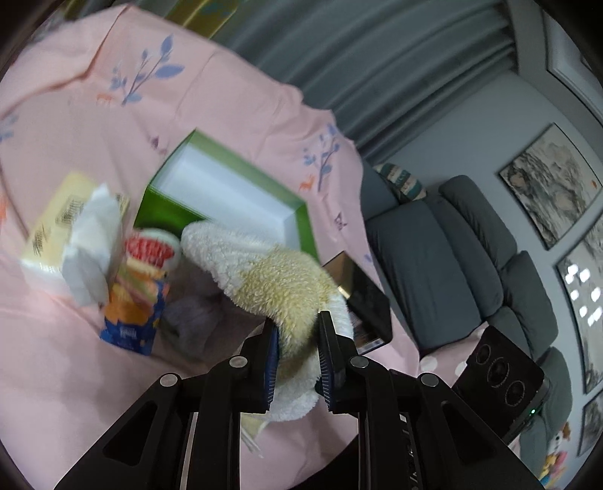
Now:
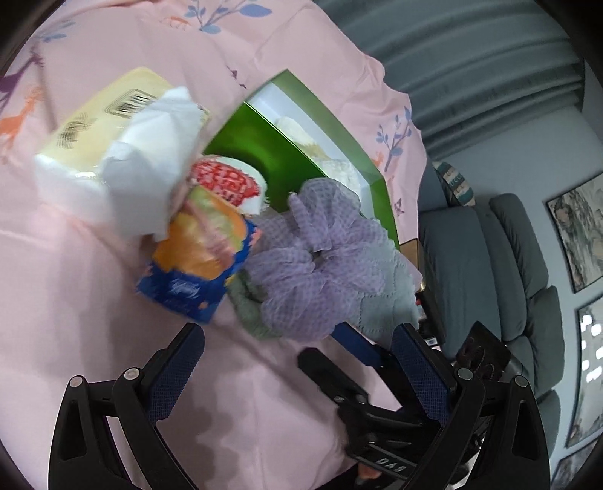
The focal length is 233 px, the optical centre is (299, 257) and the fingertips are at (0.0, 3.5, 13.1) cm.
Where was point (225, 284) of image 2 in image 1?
[153, 326]
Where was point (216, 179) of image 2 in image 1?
[141, 250]
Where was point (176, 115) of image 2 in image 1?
[101, 213]
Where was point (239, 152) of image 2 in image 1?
[157, 221]
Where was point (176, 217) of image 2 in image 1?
[112, 287]
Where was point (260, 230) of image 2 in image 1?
[168, 286]
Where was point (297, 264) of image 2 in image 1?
[198, 307]
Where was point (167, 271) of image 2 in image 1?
[115, 324]
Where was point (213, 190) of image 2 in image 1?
[141, 259]
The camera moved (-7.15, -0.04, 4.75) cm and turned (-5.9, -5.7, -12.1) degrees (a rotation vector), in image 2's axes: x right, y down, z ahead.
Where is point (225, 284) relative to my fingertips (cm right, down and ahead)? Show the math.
Match in image 1: (153, 326)
Lens distortion: too large to triangulate
Depth: about 13.3 cm
Right of the camera: about -4.4 cm
Down from the camera: about 1.6 cm
From the fingertips = (right, down, depth) - fingertips = (-4.4, 1.6, 13.3) - (0.0, 3.5, 13.1) = (-4.4, -1.9, 0.2) cm
Is that point where the fingertips would close? maybe
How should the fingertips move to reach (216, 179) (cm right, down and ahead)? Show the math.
Match in image 1: (141, 250)
Lens distortion: too large to triangulate
Depth: about 16.6 cm
Right of the camera: about -6.4 cm
Down from the camera: about -6.1 cm
From the fingertips = (right, down, depth) - fingertips = (-6.4, -6.1, 16.6) - (0.0, 3.5, 13.1) = (-6.4, -9.6, 3.5) cm
Is that point where the fingertips would close? no
